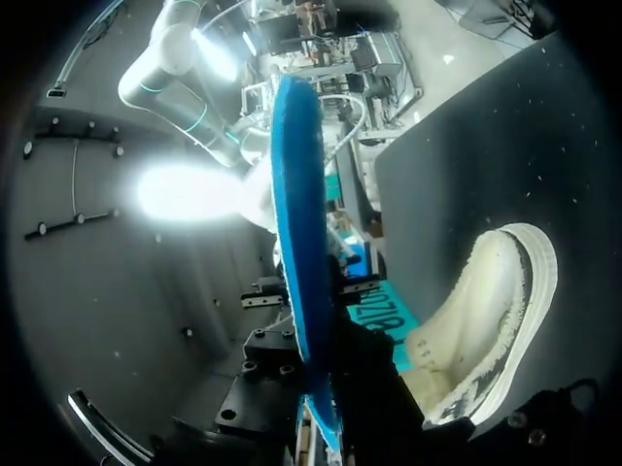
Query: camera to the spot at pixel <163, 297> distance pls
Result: 7.2 feet
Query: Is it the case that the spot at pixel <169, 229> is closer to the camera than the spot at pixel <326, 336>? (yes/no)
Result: No
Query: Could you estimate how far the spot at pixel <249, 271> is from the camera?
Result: 16.1 feet
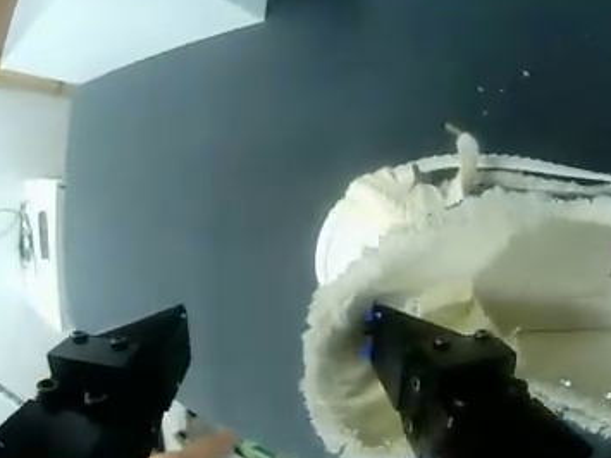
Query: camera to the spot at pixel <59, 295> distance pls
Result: 2.8 feet
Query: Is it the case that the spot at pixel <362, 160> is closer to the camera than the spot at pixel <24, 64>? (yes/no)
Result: Yes
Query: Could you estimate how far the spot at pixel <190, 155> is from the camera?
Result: 1.0 feet
